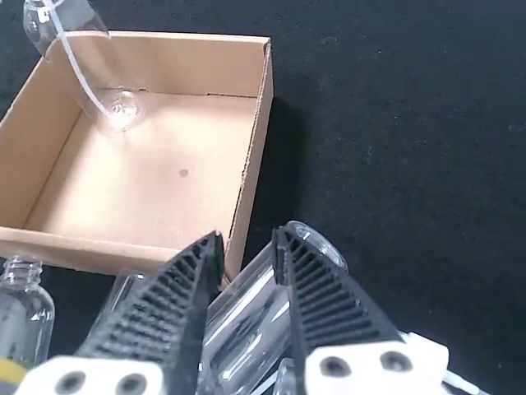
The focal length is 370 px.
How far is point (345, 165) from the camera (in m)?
0.241
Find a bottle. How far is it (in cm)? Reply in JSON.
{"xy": [66, 30], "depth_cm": 22.1}
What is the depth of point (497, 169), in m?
0.227
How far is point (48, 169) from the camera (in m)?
0.263
